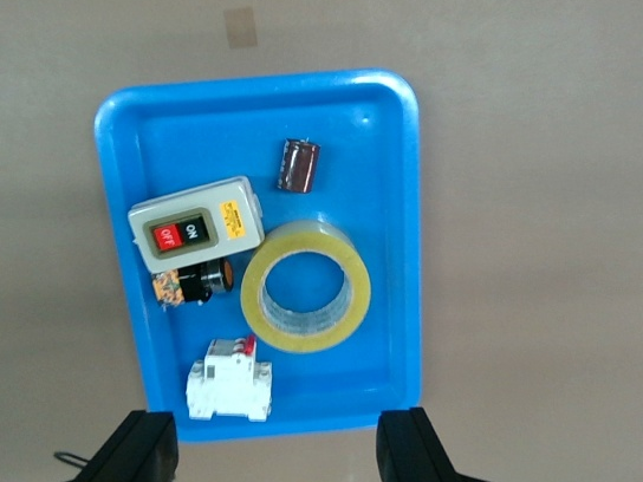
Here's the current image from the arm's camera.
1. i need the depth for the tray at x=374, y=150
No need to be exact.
41 cm
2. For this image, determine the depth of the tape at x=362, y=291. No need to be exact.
39 cm
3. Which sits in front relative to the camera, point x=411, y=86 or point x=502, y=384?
point x=411, y=86
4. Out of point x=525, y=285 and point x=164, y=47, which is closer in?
point x=164, y=47
